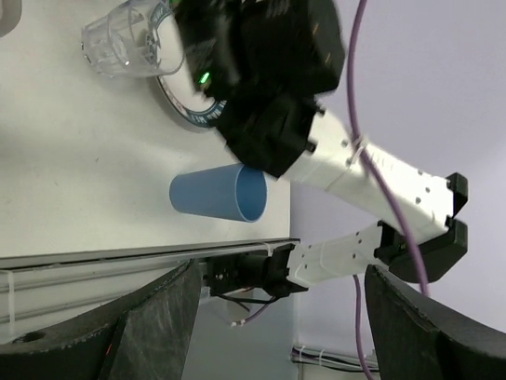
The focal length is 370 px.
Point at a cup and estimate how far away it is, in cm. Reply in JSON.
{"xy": [230, 193], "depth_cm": 48.7}
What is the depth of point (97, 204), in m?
0.440
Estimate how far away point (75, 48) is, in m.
0.411
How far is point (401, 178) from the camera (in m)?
0.370
